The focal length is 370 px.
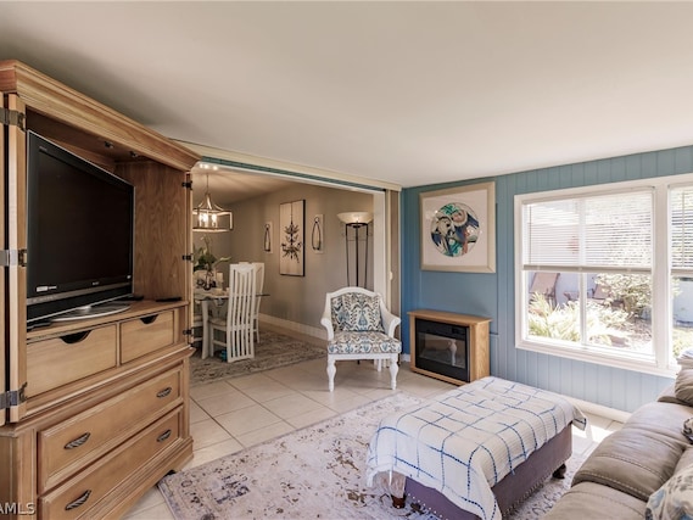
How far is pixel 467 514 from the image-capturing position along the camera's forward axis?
170 centimetres

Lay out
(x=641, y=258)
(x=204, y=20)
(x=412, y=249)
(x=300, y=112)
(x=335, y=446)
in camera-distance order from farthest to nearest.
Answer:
1. (x=412, y=249)
2. (x=641, y=258)
3. (x=335, y=446)
4. (x=300, y=112)
5. (x=204, y=20)

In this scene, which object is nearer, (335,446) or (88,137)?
(88,137)

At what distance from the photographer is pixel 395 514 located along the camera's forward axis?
6.52ft

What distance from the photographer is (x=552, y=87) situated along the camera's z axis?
6.14ft

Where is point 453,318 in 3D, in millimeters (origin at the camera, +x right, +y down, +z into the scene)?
(1150, 631, 4035)

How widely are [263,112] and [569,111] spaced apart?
1.79m

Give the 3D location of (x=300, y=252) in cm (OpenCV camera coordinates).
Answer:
(-80, -12, 636)

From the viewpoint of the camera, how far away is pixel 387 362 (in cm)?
455

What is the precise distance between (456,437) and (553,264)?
247cm

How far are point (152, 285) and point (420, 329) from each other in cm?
292

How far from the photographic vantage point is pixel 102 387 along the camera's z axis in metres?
1.69

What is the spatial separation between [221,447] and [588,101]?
3161 mm

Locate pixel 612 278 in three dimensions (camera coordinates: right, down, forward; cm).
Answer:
(234, 16, 334)

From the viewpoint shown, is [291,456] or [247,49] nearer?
[247,49]

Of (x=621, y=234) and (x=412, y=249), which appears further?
(x=412, y=249)

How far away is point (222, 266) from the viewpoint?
8.54 meters

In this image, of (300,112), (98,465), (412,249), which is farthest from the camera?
(412,249)

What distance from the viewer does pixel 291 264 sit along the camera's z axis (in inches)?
258

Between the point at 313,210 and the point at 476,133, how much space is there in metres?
3.74

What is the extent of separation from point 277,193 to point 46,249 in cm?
538

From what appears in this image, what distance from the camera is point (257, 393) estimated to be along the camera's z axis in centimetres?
363

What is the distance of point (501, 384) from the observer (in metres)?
2.59
